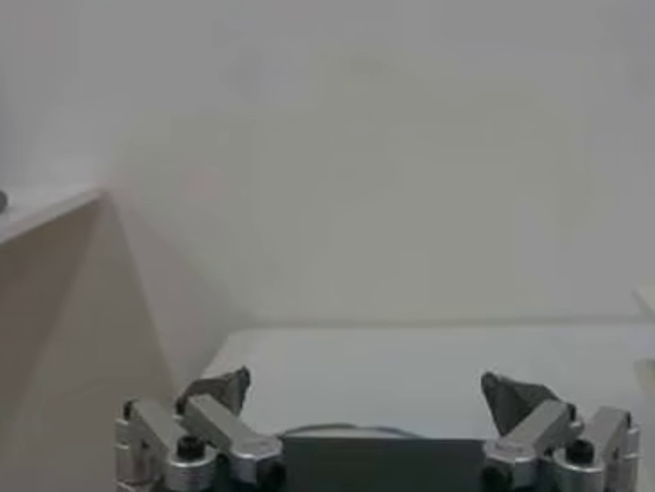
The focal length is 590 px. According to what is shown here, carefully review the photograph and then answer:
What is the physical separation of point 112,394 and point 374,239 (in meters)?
0.47

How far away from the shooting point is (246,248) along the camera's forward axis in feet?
2.60

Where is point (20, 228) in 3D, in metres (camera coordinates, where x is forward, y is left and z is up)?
(0.648, 0.333, 0.019)

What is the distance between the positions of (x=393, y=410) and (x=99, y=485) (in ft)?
2.00

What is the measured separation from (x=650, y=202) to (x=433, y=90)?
290 mm

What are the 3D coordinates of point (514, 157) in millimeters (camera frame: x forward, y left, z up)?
(700, -224, 107)

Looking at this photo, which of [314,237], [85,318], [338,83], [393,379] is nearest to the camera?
[393,379]

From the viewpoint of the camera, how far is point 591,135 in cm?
67.8

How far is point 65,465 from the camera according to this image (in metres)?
0.96

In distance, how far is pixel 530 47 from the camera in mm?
664

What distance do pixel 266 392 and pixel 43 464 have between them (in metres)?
0.55

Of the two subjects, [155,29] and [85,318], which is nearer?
[155,29]

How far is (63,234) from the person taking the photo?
32.95 inches

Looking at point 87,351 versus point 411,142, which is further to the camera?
point 87,351

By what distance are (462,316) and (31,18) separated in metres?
0.67

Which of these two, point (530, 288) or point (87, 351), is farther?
point (87, 351)

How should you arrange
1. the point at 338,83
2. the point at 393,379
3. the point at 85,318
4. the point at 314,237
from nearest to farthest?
the point at 393,379 < the point at 338,83 < the point at 314,237 < the point at 85,318

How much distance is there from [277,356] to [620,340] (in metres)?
0.40

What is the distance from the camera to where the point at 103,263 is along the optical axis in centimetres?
83.7

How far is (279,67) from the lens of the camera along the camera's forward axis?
717 millimetres

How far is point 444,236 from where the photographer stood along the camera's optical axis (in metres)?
0.74

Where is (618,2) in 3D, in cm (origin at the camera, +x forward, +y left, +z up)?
(63.5, -32.2, 26.9)

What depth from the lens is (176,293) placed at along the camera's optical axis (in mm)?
831
